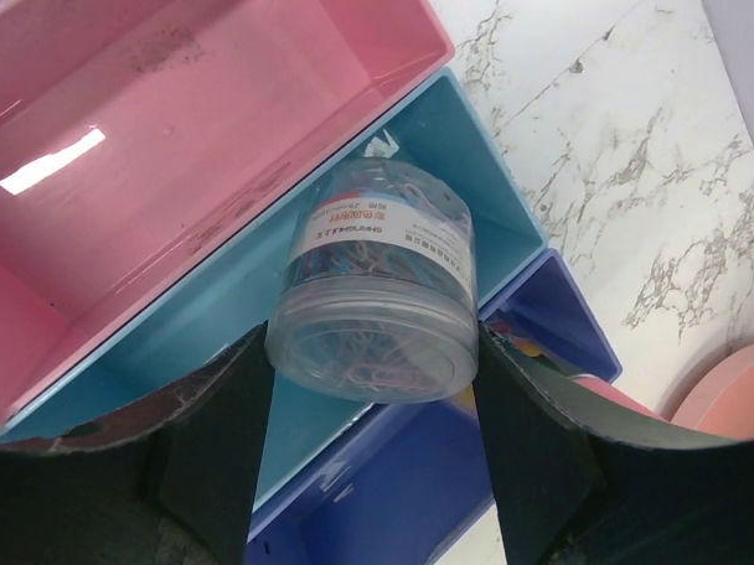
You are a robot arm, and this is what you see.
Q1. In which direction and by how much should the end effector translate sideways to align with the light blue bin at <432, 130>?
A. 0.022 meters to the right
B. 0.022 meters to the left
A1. A. 0.022 meters to the right

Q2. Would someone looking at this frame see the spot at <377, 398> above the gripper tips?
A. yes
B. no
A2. B. no

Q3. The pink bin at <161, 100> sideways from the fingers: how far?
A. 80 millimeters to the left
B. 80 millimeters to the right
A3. A. 80 millimeters to the left

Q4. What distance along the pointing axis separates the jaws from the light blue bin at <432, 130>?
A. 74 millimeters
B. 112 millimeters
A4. A. 74 millimeters

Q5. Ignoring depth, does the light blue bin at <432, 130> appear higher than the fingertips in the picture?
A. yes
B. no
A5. A. yes

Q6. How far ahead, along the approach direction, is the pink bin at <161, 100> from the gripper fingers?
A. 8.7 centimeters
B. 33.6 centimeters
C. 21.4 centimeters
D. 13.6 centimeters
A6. A. 8.7 centimeters

